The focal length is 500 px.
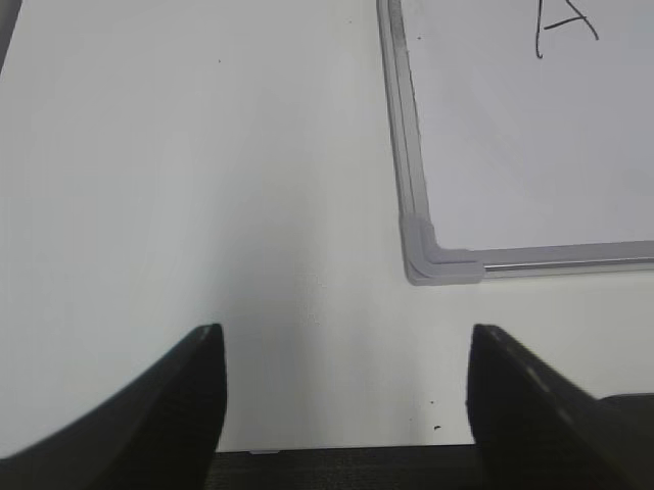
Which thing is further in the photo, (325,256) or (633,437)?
(325,256)

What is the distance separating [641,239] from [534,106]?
0.121 metres

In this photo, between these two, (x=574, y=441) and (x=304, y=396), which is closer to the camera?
(x=574, y=441)

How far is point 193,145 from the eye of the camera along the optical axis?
38.6 centimetres

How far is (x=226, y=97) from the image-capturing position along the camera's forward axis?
40.4cm

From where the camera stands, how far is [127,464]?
7.0cm

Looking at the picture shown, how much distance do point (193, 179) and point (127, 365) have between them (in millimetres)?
138

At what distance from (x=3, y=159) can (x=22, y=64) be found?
0.094 meters

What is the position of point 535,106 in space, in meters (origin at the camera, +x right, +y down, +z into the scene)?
(0.158, -0.092, 0.383)

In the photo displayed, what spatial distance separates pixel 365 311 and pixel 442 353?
54 mm

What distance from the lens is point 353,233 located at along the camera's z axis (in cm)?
35.0

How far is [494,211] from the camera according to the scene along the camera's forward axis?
0.349 m

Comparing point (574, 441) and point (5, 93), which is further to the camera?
point (5, 93)

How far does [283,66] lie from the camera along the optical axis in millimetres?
414

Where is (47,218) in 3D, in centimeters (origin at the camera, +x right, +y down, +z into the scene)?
(-20.1, -0.7, 36.5)

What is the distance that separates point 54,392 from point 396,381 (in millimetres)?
212

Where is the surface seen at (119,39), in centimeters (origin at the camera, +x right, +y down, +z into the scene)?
(-17.8, -16.2, 43.4)

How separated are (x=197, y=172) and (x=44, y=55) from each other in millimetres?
185

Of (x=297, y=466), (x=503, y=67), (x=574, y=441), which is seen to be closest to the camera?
(x=574, y=441)

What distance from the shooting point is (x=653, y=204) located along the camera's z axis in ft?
1.134

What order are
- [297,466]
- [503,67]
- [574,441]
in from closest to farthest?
[574,441], [297,466], [503,67]

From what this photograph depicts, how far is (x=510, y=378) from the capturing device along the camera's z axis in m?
0.093

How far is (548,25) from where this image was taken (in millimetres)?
416
